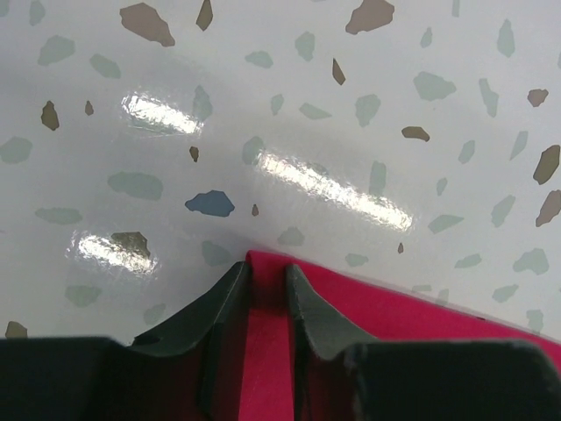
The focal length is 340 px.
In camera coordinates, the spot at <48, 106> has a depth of 127 millimetres.
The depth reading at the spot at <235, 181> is 144 millimetres.
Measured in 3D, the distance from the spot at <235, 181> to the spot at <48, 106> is 75 millimetres.
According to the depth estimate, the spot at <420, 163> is 157 millimetres from the camera.
